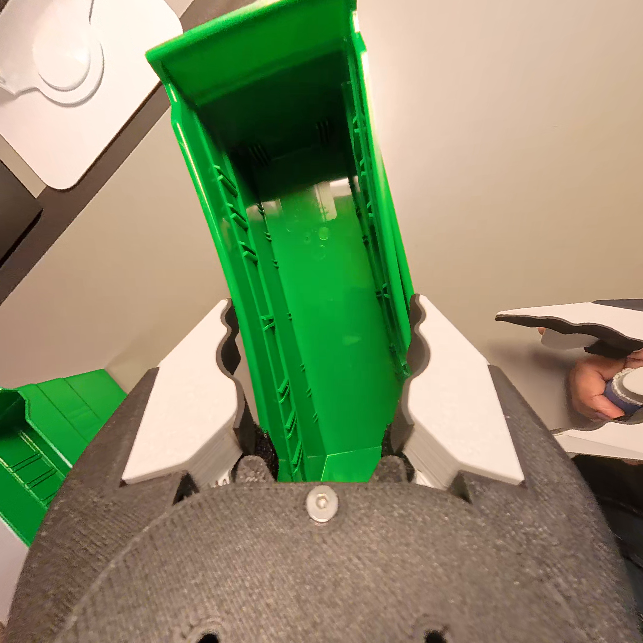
Q1. How far is point x=127, y=141 from point x=31, y=87? Measure in inches.
A1. Roughly 4.5 inches.

Q2. I'd like to know the distance between point x=99, y=336 and point x=526, y=313. Measure in inches.
A2. About 17.8 inches apart.

Q3. does the camera sit more than 3.5 inches from point x=424, y=445
Write 1 for yes and 0 for no.
A3. 0

Q4. Along the viewing direction, how far away is point x=31, y=87? Measure in inches.
A4. That's 11.4 inches.

Q5. depth of point x=526, y=313
Measure in inches.
A5. Approximately 8.7 inches.

